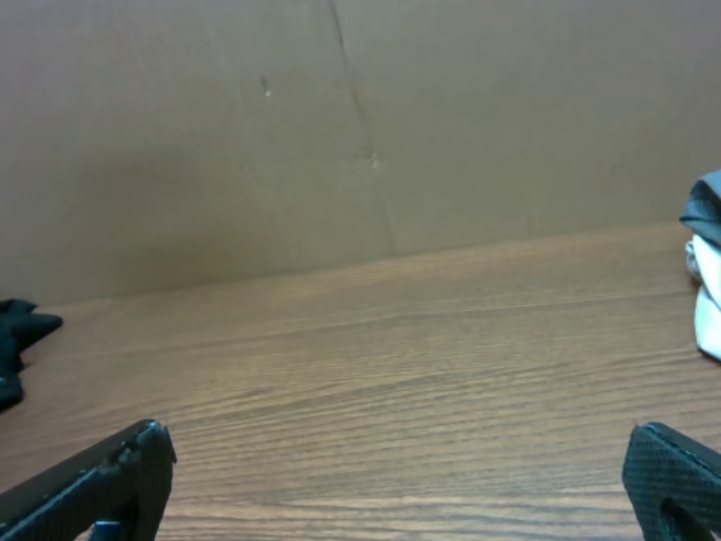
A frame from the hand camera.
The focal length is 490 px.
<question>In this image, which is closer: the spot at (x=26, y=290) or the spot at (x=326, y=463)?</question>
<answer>The spot at (x=326, y=463)</answer>
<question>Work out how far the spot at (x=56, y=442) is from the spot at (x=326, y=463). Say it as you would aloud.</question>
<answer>Twenty-seven centimetres</answer>
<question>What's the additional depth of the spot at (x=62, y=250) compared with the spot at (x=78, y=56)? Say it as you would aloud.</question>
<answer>Fifteen centimetres</answer>
